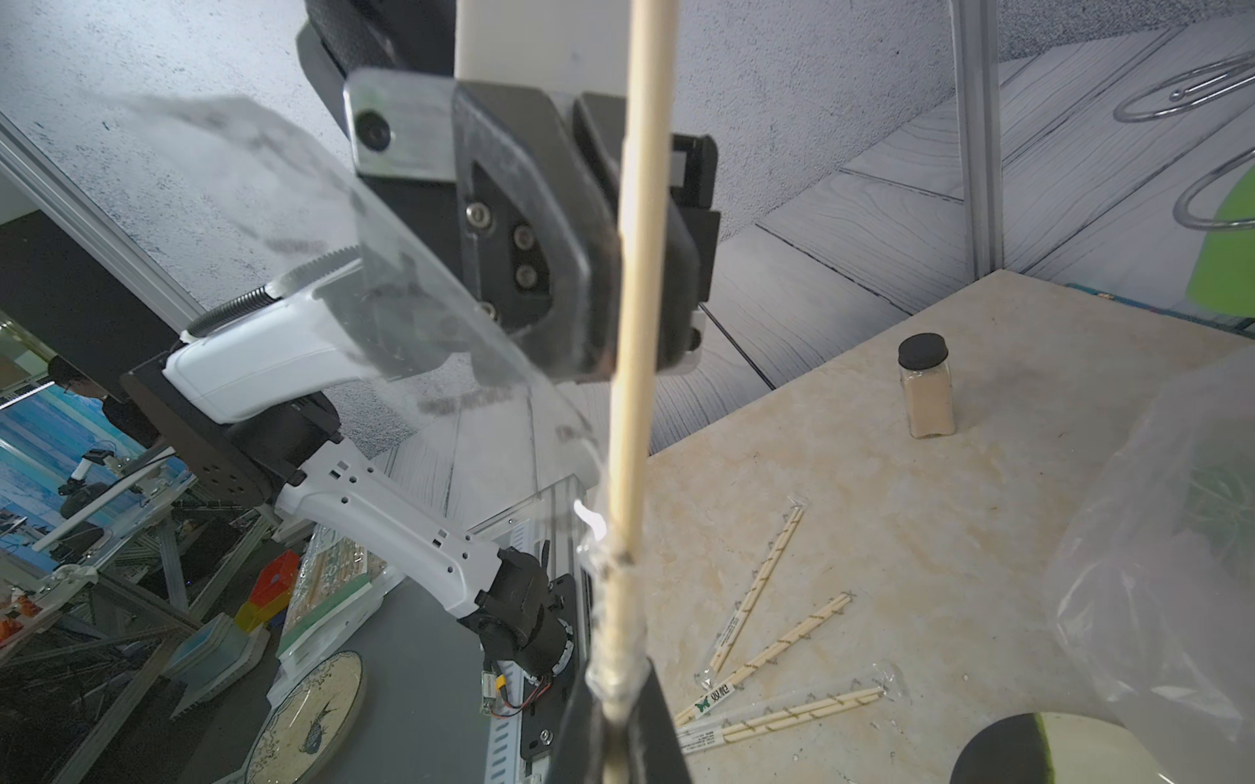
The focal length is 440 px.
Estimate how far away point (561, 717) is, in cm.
44.9
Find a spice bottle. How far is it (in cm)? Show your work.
Pixel: (921, 352)
Edge pixels: (921, 334), (931, 436)
Size in the image = √((931 − 921)² + (436 − 334)²) = 102 px
Real size ≈ 10.8 cm
Distance from the camera = focal length × real size / size in the image = 440 × 10.8 / 102 = 46.6 cm
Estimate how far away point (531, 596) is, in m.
0.447
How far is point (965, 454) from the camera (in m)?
0.454
